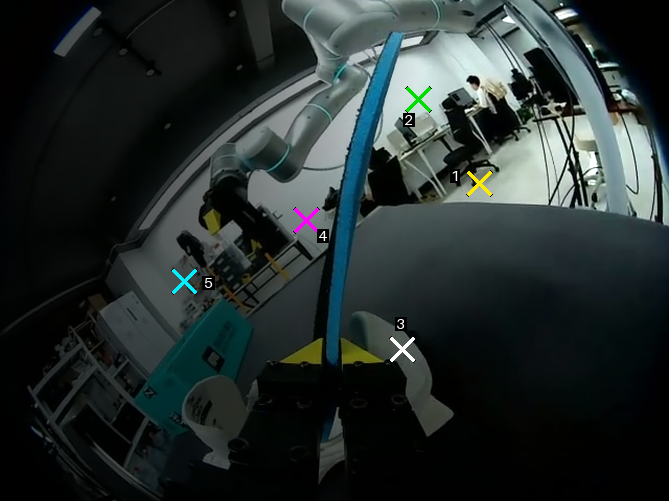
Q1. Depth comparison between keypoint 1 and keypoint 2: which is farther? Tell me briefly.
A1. keypoint 2

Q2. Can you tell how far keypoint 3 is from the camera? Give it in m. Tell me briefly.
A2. Approximately 0.12 m.

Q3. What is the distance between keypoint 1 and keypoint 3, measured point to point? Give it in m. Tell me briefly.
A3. 2.87 m

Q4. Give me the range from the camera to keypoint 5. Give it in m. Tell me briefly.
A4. Roughly 3.05 m.

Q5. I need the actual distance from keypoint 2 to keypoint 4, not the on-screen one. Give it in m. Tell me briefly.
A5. Just about 2.87 m.

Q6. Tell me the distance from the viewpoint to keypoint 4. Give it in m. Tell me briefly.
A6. Maybe 3.09 m.

